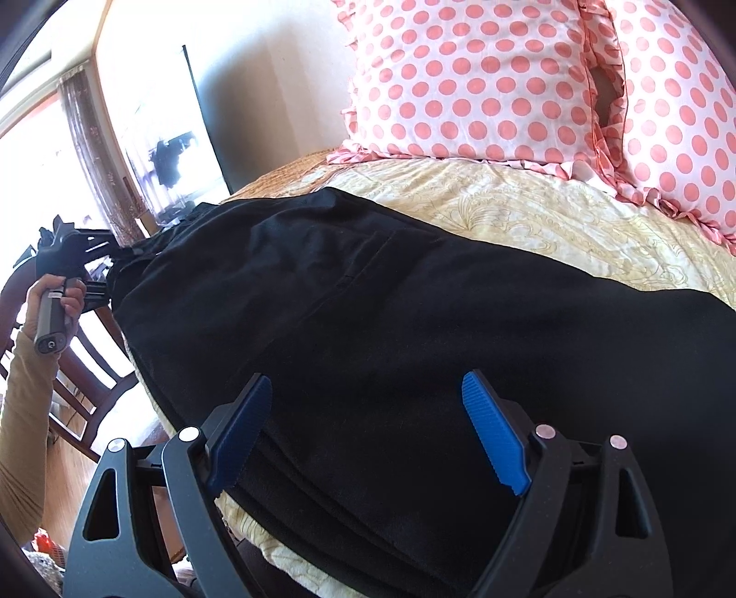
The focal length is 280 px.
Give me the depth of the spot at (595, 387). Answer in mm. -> 97 mm
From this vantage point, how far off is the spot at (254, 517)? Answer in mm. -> 91 mm
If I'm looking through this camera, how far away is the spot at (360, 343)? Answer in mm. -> 155 mm
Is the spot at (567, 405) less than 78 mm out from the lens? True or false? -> false
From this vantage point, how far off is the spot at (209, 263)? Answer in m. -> 0.250 m
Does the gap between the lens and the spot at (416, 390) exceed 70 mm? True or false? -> true
